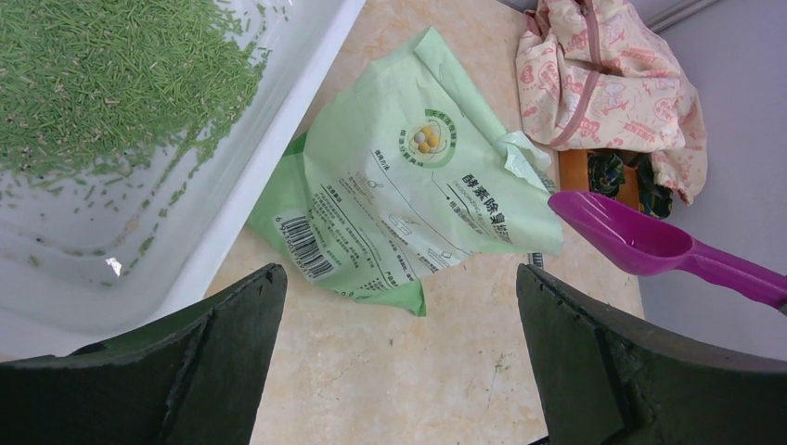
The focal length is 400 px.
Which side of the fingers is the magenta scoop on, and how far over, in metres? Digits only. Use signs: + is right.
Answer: 0.214
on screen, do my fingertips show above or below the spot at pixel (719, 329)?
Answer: above
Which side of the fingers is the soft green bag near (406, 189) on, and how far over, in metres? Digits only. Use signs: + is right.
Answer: 0.004
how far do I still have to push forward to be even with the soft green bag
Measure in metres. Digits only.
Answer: 0.138
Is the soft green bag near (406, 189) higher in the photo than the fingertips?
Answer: yes
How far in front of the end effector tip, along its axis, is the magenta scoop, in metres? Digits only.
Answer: 0.123
